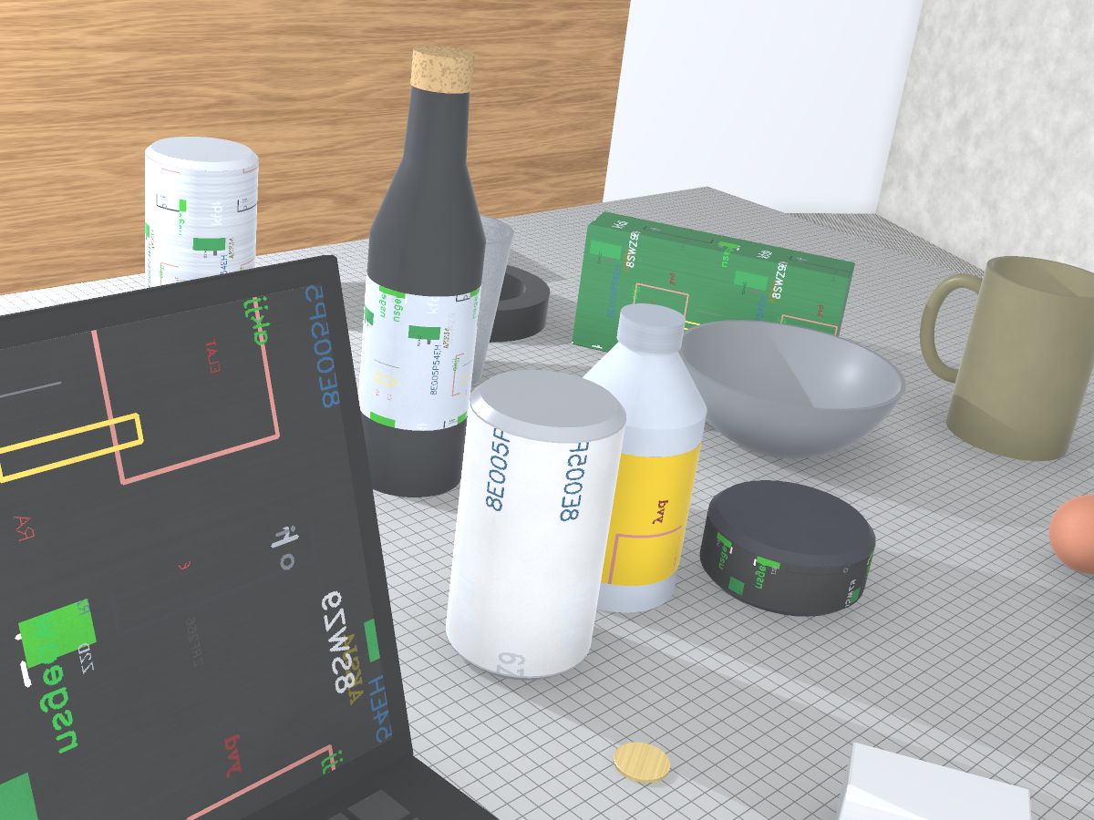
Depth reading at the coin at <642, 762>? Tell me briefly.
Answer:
53.9 cm or so.
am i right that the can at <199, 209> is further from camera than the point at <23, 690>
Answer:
Yes.
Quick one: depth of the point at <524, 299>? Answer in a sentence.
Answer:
The point at <524, 299> sits about 96.2 cm away.
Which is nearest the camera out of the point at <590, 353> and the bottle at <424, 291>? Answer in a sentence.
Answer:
It looks like the bottle at <424, 291> is nearer.
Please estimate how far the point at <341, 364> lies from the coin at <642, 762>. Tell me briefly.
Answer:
Just about 20.2 cm.
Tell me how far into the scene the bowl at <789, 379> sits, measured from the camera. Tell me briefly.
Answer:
Around 89.3 cm.
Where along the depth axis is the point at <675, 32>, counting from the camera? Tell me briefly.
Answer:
424.6 cm, roughly.
